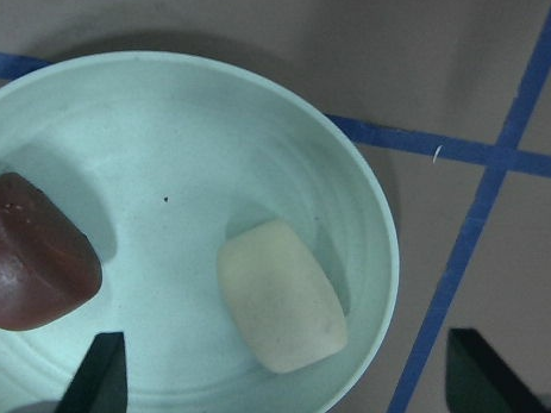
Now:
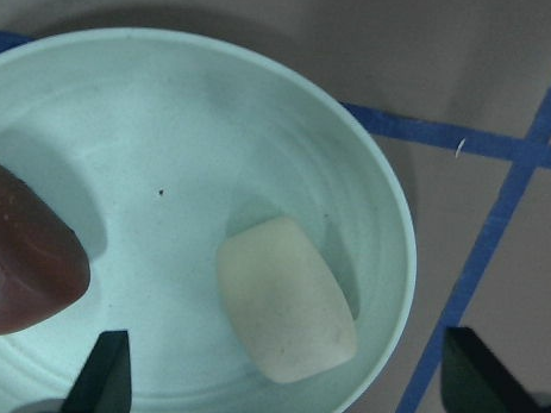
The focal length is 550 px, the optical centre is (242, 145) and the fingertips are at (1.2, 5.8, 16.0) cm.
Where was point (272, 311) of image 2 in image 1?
[268, 304]
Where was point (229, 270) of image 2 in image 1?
[228, 269]
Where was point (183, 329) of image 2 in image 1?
[188, 326]
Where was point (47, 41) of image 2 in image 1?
[63, 64]
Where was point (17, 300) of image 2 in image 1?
[38, 296]
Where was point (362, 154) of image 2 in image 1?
[346, 160]
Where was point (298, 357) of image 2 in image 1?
[292, 346]
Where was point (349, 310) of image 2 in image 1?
[340, 305]
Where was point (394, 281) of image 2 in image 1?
[380, 278]
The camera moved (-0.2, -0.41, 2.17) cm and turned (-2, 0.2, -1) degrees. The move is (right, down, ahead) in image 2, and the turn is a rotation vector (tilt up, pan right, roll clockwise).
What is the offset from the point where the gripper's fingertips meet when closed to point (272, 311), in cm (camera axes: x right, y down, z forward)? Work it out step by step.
Same point in image 1: (268, 304)
Lens distortion: small
Corrected for the turn = (268, 304) rotated by (2, -0.2, 1) degrees = (263, 284)
Shift in y = 284 - 311 = -27 px
Pixels from centre = 284 - 145 = 139 px
Depth = (focal length · move down - pixels from centre · move ahead) / shift = (550 · (-0.41) - 139 · 2.17) / (-27) = (-225.5 - 301.63) / (-27) = -527.13 / (-27) = 19.5 cm
Right of the camera = (x - centre x) · depth / focal length = (272 - 242) · 19.5 / 550 = 1.1 cm
Down from the camera = (y - centre y) · depth / focal length = (311 - 145) · 19.5 / 550 = 5.9 cm
From the fingertips = (right, down, depth) - fingertips = (1.1, 5.9, 19.5) - (1.2, 5.8, 16.0) = (-0.1, 0.1, 3.5) cm
Between the fingers? no
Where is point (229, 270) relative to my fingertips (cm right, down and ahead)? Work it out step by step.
Same point in image 1: (228, 269)
Lens distortion: small
Corrected for the turn = (228, 269) rotated by (2, -0.2, 1) degrees = (224, 249)
Shift in y = 249 - 270 = -21 px
Pixels from centre = 249 - 145 = 104 px
Depth = (focal length · move down - pixels from centre · move ahead) / shift = (550 · (-0.41) - 104 · 2.17) / (-21) = (-225.5 - 225.68) / (-21) = -451.18 / (-21) = 21.5 cm
Right of the camera = (x - centre x) · depth / focal length = (229 - 242) · 21.5 / 550 = -0.5 cm
Down from the camera = (y - centre y) · depth / focal length = (270 - 145) · 21.5 / 550 = 4.9 cm
From the fingertips = (right, down, depth) - fingertips = (-0.5, 4.9, 21.5) - (1.2, 5.8, 16.0) = (-1.7, -0.9, 5.5) cm
Between the fingers? no
